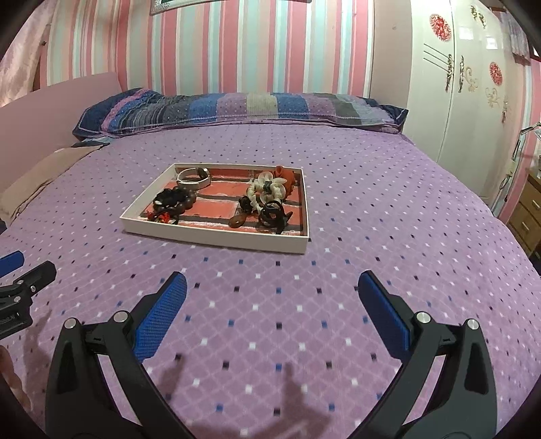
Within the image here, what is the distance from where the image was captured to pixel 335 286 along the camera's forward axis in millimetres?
264

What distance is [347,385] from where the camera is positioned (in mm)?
149

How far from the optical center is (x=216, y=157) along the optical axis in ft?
2.02

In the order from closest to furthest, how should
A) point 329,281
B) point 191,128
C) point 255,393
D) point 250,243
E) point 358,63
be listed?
point 255,393 < point 329,281 < point 250,243 < point 191,128 < point 358,63

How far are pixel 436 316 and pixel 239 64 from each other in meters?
1.85

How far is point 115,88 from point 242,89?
1230 millimetres

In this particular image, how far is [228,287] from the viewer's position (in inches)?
10.13

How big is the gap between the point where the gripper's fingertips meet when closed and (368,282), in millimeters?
60

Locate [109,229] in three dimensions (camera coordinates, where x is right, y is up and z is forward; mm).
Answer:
(-330, -29, 337)

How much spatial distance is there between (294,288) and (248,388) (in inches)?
5.65

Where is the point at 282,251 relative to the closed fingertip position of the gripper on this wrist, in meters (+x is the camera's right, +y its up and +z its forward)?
(0.018, -0.019, 0.186)

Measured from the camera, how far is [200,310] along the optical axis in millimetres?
225

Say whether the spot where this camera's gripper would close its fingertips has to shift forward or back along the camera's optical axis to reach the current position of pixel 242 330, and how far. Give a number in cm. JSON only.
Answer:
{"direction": "forward", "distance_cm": 7.8}

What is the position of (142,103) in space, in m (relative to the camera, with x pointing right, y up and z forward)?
(-0.947, 0.837, 1.183)

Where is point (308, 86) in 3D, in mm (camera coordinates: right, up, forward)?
(321, 1061, 1464)

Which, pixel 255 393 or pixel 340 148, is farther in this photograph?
pixel 340 148

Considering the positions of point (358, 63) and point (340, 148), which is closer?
point (340, 148)

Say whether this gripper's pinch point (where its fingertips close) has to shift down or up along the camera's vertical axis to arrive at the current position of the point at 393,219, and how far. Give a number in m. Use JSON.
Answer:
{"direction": "up", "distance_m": 0.028}

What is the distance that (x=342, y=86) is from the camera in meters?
1.45

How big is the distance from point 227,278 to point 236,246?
59mm

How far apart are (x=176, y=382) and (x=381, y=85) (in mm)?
1879

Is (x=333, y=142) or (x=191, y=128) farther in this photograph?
(x=191, y=128)

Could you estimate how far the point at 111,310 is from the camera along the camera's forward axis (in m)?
0.20

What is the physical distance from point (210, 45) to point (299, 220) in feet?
5.64

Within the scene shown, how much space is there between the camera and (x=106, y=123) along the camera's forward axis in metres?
0.99

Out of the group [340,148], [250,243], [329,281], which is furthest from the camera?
[340,148]

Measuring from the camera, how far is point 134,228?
322mm
